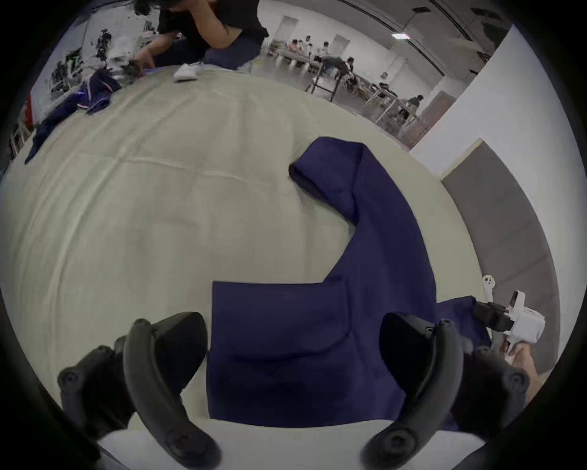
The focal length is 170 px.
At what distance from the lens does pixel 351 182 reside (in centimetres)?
23.8

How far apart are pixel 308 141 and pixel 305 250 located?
0.640 feet

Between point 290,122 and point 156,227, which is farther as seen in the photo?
point 290,122

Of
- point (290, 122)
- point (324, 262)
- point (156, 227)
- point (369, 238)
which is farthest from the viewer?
point (290, 122)

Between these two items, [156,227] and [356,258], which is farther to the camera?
[356,258]

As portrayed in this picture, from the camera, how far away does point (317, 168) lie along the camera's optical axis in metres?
0.221

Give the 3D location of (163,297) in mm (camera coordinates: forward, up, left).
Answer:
(94, -43, 91)

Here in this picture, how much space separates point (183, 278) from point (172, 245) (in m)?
0.028

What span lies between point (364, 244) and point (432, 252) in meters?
0.205

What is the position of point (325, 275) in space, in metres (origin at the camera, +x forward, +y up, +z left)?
(0.155, -0.036, -0.029)

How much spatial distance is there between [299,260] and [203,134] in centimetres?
19.4

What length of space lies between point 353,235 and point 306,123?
0.803 feet

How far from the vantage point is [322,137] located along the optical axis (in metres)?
0.272

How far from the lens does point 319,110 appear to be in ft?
1.249

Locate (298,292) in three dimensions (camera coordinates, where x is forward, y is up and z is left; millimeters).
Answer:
(136, -46, -4)

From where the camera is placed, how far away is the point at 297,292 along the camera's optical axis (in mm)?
136

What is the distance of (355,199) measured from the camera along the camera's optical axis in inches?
8.77

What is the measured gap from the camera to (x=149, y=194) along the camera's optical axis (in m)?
0.120

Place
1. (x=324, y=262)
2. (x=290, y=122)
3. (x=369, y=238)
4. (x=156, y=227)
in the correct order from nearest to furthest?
(x=156, y=227) → (x=324, y=262) → (x=369, y=238) → (x=290, y=122)

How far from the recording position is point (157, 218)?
116 mm

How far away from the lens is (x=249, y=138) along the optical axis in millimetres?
205

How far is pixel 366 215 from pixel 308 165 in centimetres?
10.1

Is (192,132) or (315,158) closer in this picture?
(192,132)
